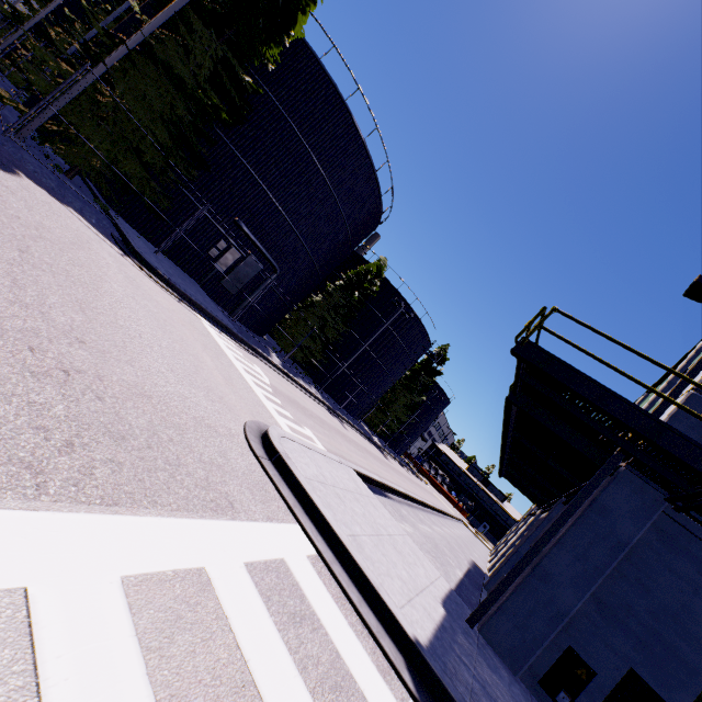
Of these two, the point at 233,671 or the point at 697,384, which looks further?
the point at 697,384

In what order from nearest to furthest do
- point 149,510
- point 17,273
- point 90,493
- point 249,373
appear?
point 90,493, point 149,510, point 17,273, point 249,373

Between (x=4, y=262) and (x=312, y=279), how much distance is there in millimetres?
20124

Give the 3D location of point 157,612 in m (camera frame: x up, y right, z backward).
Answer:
(-1.77, -1.31, -2.38)

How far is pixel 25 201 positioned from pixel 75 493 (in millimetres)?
7719

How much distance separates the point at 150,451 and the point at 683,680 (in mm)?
10111

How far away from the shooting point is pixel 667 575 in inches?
283

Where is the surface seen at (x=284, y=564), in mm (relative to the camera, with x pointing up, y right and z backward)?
(-2512, -781, -4133)

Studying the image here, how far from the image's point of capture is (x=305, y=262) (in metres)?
22.1

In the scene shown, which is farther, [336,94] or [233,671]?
[336,94]

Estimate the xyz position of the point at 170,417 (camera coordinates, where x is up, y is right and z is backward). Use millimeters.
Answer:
(-902, -2452, -4770)

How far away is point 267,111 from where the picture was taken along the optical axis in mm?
17078

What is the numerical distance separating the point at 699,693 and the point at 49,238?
14607mm

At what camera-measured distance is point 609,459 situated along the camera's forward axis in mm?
7934

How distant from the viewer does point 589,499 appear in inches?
330

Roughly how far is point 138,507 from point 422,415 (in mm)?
54252

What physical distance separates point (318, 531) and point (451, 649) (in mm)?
2743

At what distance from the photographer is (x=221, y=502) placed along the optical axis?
4086 millimetres

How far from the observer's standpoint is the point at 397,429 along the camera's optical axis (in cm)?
4844

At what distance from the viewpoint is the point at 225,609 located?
2879 mm

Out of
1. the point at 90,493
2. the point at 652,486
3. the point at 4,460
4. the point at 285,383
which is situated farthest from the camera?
the point at 285,383

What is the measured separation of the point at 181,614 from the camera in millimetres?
2516

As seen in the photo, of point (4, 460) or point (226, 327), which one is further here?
point (226, 327)
